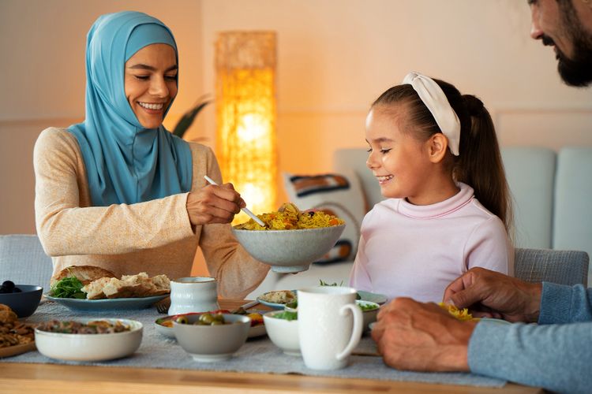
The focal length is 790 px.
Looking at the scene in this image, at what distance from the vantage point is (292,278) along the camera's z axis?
3834 mm

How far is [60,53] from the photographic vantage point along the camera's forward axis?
4.16m

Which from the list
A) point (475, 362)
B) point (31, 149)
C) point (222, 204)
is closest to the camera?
point (475, 362)

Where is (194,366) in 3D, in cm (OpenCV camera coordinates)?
(-16, 27, 125)

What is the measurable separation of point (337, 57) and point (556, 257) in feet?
11.1

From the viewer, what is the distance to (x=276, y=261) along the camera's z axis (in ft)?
5.36

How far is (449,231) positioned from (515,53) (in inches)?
121

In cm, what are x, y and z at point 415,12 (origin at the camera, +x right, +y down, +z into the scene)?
(74, -114, 490)

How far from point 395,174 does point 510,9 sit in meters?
3.05

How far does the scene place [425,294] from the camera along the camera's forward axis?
1.90m

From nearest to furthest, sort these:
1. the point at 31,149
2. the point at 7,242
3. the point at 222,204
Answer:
1. the point at 222,204
2. the point at 7,242
3. the point at 31,149

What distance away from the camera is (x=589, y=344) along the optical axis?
1157 mm

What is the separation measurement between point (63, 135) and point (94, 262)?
369mm

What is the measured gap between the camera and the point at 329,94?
5141mm

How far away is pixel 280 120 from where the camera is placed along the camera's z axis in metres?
5.32

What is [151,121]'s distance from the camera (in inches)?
88.1

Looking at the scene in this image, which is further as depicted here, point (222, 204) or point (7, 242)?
point (7, 242)

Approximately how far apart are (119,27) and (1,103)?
186cm

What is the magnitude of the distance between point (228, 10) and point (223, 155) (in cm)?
116

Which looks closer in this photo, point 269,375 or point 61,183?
point 269,375

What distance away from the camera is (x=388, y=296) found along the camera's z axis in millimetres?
1927

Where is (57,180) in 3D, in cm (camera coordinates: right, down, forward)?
(-62, -4, 207)
